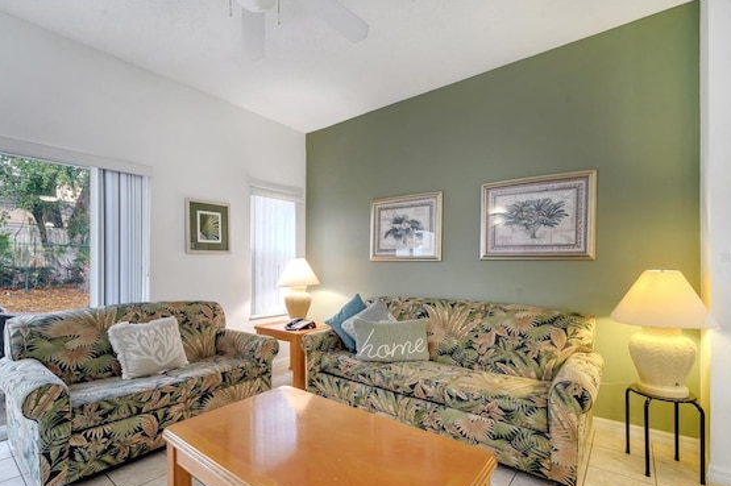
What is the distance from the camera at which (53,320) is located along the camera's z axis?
2.16 m

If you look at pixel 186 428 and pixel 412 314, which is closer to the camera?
pixel 186 428

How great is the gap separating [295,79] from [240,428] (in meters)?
2.75

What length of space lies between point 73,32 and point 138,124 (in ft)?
2.26

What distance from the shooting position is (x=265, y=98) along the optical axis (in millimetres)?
3504

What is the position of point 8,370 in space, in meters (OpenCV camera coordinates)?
(-1.92, 0.69, 1.82)

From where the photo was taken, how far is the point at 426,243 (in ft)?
11.2

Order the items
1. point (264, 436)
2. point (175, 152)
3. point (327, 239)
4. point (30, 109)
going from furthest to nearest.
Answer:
1. point (327, 239)
2. point (175, 152)
3. point (30, 109)
4. point (264, 436)

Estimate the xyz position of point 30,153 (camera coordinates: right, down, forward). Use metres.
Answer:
(-2.27, -0.60, 2.36)

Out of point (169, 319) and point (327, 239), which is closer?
point (169, 319)

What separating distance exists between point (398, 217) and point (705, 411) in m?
2.52

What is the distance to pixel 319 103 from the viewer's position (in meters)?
3.64

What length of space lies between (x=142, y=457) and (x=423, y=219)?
2.78 metres

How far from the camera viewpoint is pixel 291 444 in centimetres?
145

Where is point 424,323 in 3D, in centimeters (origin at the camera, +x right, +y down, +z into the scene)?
(46, 64, 289)

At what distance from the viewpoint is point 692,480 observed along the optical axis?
78.3 inches

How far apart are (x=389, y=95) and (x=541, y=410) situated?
287 centimetres

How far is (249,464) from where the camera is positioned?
1289 millimetres

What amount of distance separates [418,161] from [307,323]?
1868 millimetres

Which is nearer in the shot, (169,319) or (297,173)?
(169,319)

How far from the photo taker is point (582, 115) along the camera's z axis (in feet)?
8.96

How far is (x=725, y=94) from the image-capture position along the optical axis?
81.9 inches

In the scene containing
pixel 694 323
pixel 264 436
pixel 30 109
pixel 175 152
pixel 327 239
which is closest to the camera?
pixel 264 436
